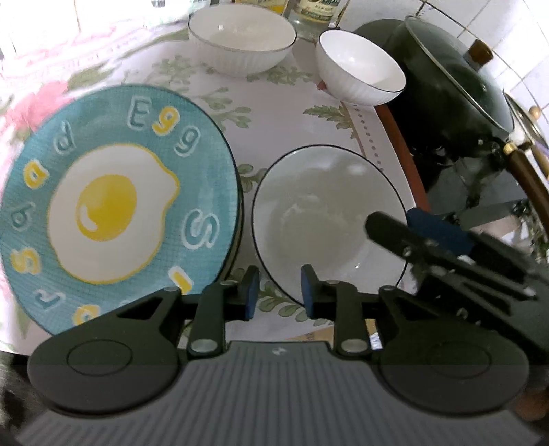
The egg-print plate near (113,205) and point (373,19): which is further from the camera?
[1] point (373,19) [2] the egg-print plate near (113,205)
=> 1
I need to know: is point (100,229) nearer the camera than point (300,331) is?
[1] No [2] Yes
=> 2
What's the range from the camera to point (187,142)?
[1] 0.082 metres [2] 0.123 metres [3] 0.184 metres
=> 3
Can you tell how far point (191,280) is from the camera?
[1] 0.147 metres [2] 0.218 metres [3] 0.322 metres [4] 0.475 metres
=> 1
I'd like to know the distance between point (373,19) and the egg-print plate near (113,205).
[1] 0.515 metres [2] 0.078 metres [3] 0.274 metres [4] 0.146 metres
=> 1
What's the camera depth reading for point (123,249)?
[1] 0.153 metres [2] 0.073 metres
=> 1
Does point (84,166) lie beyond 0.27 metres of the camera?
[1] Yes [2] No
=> 2
